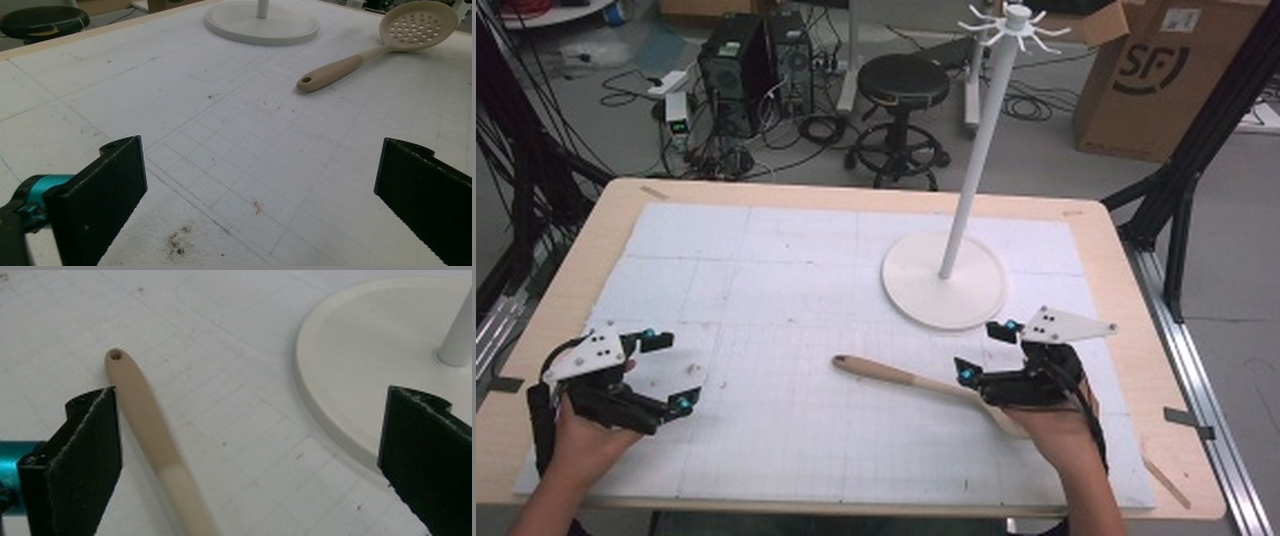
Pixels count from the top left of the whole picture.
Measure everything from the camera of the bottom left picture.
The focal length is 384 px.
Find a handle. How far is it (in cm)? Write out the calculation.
Pixel: (164, 450)
Edges: (163, 487), (191, 474)
Size in pixels = sqrt((191 - 163)**2 + (487 - 474)**2) = 31 px
Real size ~ 1.7 cm
Distance = focal length * real size / size in pixels = 384 * 1.7 / 31 = 21.1 cm
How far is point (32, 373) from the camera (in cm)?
28.3
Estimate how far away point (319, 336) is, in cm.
28.1
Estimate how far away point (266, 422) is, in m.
0.241
